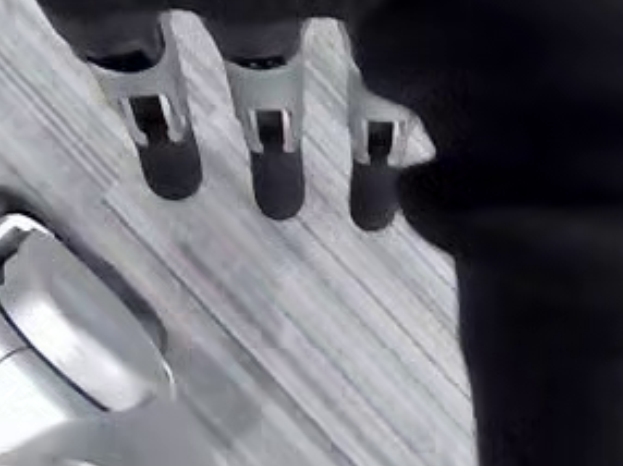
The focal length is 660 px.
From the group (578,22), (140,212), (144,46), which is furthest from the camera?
(140,212)

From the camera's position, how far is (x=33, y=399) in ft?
1.023

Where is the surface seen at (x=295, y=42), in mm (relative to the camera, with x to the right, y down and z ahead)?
(-3, -42, 147)

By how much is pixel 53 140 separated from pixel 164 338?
0.179 metres

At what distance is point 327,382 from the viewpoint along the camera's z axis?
0.530m

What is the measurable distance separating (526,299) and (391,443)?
0.497 m

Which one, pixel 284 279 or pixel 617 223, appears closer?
pixel 617 223

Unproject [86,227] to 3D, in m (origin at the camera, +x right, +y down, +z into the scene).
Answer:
(-0.175, -0.003, 0.523)

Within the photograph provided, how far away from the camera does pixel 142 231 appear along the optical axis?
1.735 ft

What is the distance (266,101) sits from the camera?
175mm

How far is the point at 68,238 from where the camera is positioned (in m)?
0.520

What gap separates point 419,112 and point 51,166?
0.508m

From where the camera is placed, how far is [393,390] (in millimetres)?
535

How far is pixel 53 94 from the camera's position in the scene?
1.767 feet

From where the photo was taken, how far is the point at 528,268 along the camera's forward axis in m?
0.060

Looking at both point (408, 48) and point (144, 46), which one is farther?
point (144, 46)

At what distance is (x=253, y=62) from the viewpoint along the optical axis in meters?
0.147

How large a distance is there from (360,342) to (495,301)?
0.484 metres

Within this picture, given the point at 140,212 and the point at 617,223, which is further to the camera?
the point at 140,212

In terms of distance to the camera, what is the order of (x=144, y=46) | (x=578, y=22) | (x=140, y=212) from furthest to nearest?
1. (x=140, y=212)
2. (x=144, y=46)
3. (x=578, y=22)

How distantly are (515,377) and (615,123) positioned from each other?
0.088 ft

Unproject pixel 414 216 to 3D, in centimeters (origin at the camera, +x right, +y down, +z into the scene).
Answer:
(1.2, -0.2, 7.3)
